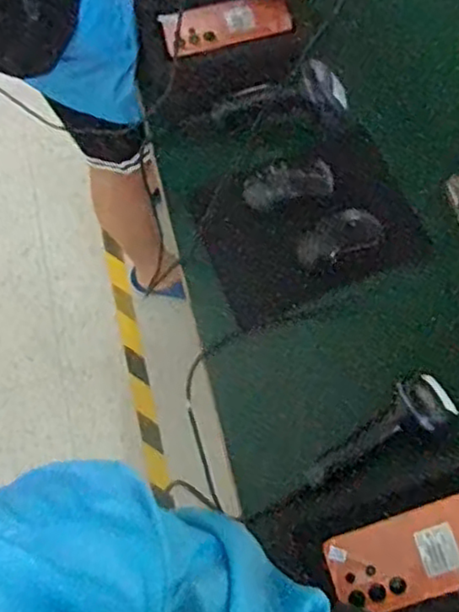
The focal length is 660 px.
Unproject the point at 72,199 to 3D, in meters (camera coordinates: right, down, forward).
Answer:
(-0.369, -0.257, 1.665)

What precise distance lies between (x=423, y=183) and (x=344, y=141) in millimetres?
111

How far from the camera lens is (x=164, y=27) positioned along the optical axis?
0.87 meters

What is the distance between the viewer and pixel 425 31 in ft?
2.52

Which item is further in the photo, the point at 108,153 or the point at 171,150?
the point at 108,153

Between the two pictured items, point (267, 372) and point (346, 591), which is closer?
point (346, 591)

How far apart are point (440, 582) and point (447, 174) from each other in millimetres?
462

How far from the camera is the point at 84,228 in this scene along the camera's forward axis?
1.63 m

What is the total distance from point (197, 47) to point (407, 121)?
0.29 metres

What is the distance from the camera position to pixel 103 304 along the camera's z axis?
1550 millimetres

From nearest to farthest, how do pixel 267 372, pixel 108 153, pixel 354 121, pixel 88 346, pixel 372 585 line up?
pixel 372 585
pixel 267 372
pixel 354 121
pixel 108 153
pixel 88 346

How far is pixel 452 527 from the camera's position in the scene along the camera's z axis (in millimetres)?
594

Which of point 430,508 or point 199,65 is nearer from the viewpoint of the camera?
point 430,508

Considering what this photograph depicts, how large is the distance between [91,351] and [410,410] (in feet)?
3.26

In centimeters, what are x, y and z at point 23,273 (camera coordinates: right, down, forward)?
(-46.9, -7.4, 161.4)

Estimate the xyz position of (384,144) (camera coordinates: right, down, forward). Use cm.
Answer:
(19.2, -19.7, 79.8)

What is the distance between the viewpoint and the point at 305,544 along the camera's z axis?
24.93 inches

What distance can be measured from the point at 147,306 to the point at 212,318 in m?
0.80

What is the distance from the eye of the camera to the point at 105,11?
2.811 ft

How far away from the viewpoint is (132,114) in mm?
985

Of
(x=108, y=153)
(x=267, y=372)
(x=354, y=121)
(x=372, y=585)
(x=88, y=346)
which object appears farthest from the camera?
(x=88, y=346)

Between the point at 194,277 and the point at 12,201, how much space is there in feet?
3.43

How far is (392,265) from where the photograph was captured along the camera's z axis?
74.0 cm
